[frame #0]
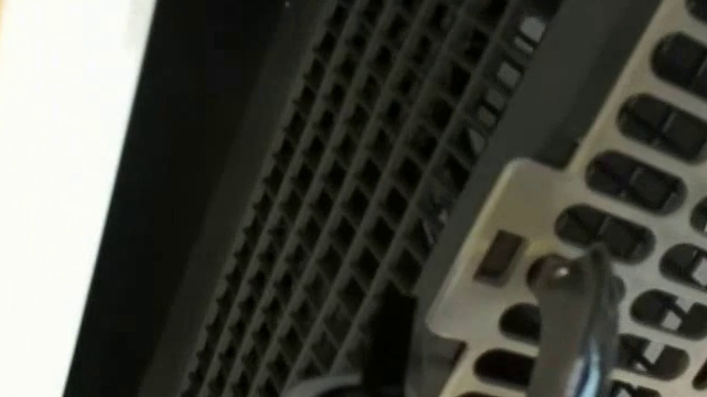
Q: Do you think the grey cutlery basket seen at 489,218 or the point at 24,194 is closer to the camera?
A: the grey cutlery basket seen at 489,218
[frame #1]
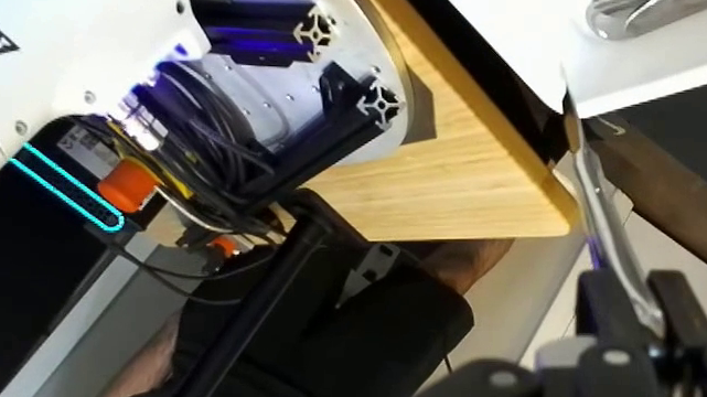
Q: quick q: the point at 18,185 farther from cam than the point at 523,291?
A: nope
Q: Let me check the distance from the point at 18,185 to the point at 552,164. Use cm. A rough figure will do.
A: around 50 cm
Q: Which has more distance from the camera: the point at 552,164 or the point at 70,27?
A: the point at 552,164
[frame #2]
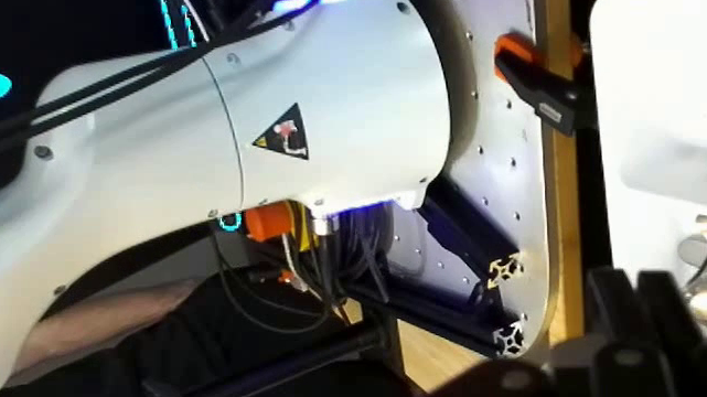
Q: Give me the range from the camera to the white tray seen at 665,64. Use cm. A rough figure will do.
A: around 38 cm
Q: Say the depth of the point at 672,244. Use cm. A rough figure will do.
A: around 42 cm
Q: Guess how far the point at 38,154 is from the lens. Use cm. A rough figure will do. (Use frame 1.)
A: around 81 cm
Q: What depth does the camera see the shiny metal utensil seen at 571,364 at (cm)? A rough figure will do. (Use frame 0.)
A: around 13 cm
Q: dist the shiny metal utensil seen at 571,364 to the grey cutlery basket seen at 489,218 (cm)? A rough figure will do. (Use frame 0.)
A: around 3 cm
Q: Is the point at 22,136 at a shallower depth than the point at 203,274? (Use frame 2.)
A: yep
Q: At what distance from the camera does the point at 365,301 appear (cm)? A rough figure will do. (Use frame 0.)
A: around 19 cm
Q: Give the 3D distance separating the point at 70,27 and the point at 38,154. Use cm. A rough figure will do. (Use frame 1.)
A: around 36 cm
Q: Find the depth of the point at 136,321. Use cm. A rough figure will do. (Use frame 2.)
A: around 138 cm
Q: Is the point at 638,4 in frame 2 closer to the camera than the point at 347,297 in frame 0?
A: nope
